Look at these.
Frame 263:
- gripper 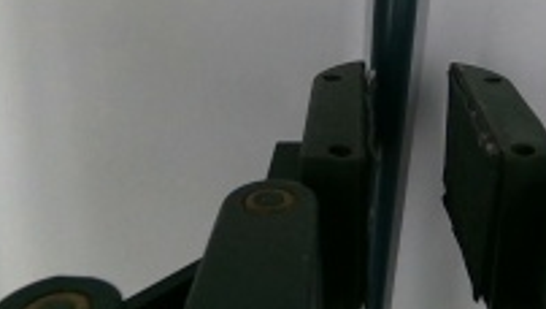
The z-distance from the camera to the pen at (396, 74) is 101 mm.
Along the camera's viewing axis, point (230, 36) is 119 mm out.
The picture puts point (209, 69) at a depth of 123 mm.
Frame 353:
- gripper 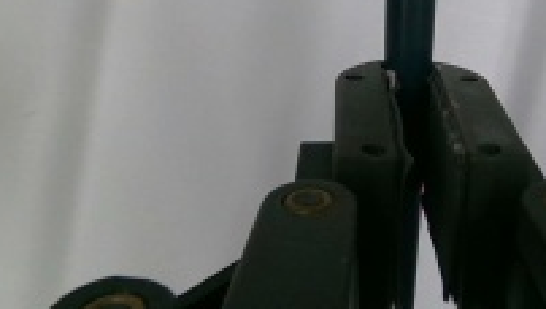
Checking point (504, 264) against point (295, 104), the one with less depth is point (504, 264).
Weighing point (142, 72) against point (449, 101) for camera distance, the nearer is point (449, 101).
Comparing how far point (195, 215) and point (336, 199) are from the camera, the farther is point (195, 215).
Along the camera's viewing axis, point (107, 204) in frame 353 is 192 mm out.
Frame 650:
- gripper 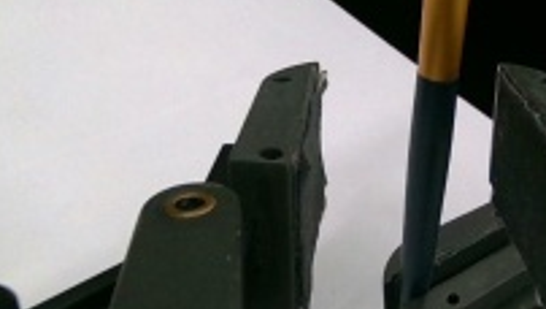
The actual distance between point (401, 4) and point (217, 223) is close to 1079 mm.
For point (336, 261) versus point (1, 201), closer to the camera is point (1, 201).
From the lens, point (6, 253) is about 224 mm away.
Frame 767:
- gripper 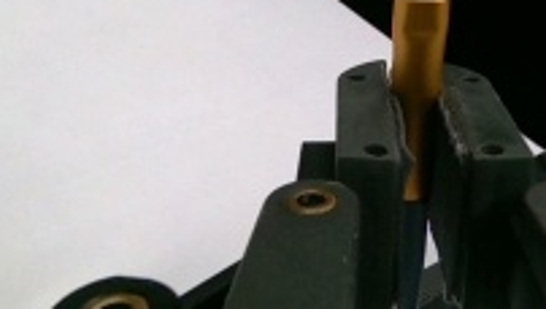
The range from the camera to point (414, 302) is 114 mm.
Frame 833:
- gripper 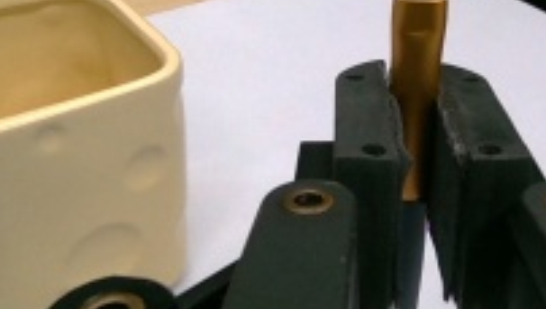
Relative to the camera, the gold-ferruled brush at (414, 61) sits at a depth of 96 mm.
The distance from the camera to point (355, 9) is 477 mm.
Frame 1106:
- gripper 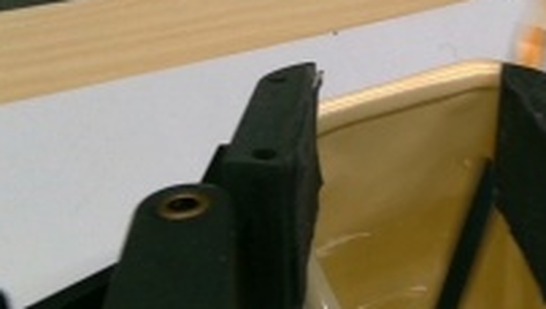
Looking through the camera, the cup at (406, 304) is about 208 mm away.
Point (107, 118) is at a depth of 288 mm.
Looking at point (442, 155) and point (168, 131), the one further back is point (168, 131).
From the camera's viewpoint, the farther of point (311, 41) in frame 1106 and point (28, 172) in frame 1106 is point (311, 41) in frame 1106.
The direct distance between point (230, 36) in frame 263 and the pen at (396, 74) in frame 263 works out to 36 mm.
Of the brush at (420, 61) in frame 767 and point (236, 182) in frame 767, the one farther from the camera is point (236, 182) in frame 767.
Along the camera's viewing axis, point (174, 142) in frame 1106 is 276 mm out.
